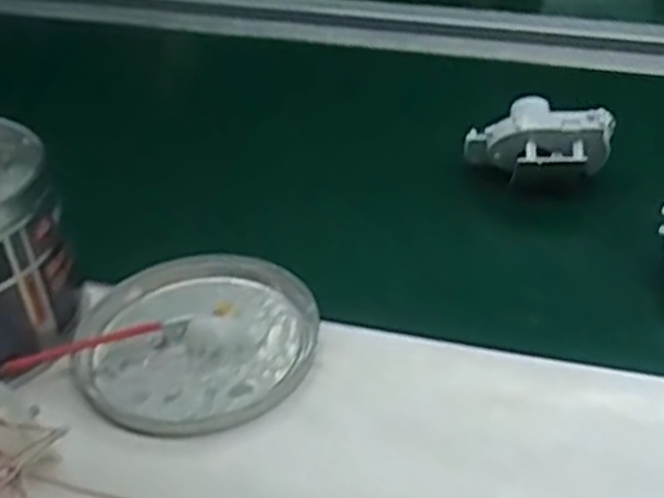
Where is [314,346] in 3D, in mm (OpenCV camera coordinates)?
(-9, 54, 454)

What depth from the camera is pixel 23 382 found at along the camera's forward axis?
0.440 metres

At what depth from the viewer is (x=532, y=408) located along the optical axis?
0.418 meters

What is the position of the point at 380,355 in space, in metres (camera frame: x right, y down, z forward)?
(0.026, 0.058, 0.444)

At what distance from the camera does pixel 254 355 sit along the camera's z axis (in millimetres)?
452

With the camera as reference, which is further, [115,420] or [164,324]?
[164,324]

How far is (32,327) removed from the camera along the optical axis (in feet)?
1.473

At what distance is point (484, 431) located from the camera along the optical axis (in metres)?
0.405

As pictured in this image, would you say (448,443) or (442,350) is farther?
(442,350)

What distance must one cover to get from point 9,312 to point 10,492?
4.30 inches

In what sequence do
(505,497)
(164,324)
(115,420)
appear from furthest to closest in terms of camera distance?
(164,324) > (115,420) > (505,497)

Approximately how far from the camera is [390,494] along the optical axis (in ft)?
1.224

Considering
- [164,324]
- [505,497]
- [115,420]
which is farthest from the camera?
[164,324]

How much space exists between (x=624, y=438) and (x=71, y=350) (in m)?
0.292

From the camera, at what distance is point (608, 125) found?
54.5 cm

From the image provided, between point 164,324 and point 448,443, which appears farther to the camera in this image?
point 164,324

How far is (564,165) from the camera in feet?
1.831

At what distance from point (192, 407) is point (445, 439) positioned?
0.130 metres

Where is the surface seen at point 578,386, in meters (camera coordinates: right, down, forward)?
(0.131, 0.073, 0.428)

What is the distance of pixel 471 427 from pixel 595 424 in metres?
0.063

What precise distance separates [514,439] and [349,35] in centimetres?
56.7

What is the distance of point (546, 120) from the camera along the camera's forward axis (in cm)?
54.9

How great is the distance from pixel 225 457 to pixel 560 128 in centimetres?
31.1
